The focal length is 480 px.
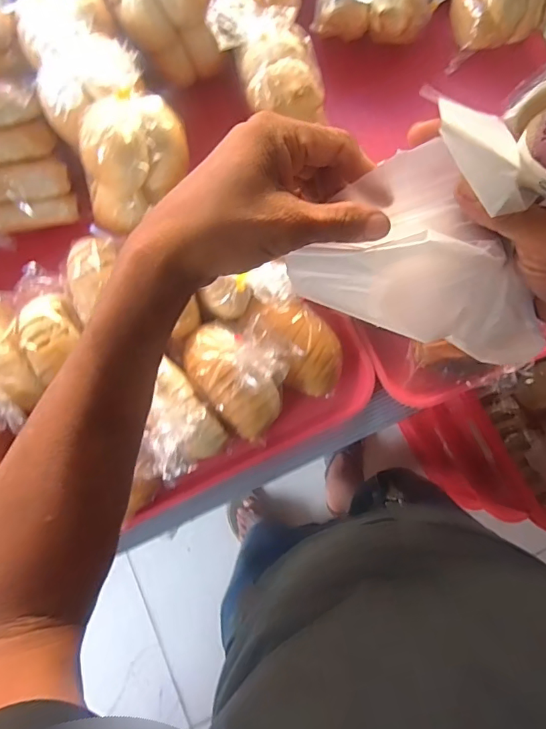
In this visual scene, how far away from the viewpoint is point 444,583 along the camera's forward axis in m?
0.29

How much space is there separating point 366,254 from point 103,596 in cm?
126.5

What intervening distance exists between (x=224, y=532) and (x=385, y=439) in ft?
1.60

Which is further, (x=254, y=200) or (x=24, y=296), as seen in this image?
(x=24, y=296)

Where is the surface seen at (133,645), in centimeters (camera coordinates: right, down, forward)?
(-34.8, 70.0, 125.1)

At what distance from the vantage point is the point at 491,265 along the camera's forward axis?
263 millimetres

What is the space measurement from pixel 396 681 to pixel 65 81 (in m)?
0.59

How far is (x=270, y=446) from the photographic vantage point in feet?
1.98

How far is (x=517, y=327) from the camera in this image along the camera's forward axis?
1.007 ft

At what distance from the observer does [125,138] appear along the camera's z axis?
471mm

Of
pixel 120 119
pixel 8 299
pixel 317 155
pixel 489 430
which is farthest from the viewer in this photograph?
pixel 489 430

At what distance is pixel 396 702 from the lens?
21.4 cm

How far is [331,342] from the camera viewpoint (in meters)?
0.55

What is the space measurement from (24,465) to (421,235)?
0.24m

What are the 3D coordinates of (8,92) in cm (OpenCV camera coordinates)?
(-29.5, -30.4, 52.8)

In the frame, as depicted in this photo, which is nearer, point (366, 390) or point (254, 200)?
point (254, 200)

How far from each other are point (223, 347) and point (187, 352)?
4.9cm

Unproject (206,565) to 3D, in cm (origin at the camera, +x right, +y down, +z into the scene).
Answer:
(-17.1, 51.3, 127.2)

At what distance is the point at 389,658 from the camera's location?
0.24 metres

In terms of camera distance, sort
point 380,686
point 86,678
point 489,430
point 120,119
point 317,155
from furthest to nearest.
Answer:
point 86,678, point 489,430, point 120,119, point 317,155, point 380,686

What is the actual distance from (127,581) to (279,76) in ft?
3.96

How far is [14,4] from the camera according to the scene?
52.3 centimetres

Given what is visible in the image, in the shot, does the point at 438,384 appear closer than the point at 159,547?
Yes
